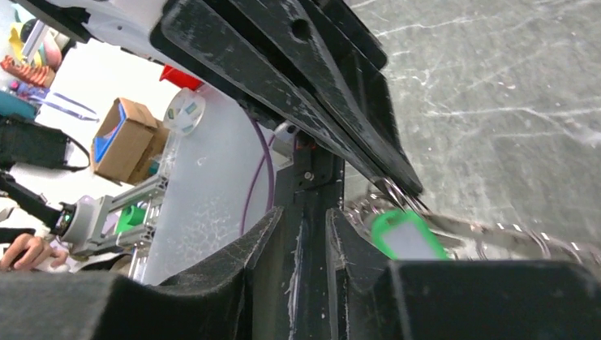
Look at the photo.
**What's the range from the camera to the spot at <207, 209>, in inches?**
~26.0 in.

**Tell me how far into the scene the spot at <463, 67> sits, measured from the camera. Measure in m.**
~0.398 m.

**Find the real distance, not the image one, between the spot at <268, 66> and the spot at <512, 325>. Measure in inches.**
~5.2 in.

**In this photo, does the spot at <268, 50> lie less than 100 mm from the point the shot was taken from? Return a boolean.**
False

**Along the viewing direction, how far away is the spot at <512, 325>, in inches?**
~1.1 in.

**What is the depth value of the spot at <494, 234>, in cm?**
~30.6 cm.

